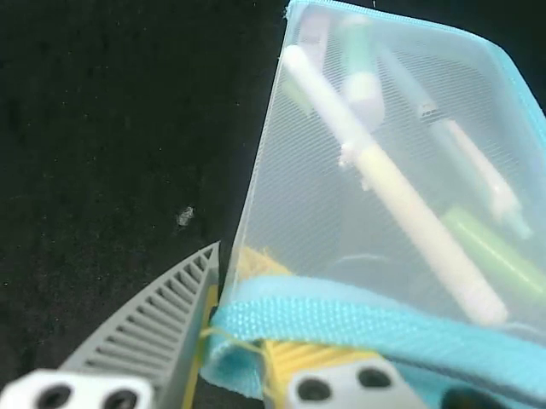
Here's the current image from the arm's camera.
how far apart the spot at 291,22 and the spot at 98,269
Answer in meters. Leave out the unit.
0.196

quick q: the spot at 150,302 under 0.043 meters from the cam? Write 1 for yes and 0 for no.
0

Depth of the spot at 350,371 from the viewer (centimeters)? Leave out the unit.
7.6

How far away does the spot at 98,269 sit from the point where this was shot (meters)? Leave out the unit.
0.242

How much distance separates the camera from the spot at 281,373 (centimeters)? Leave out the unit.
8.1

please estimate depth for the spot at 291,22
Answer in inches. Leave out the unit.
9.6

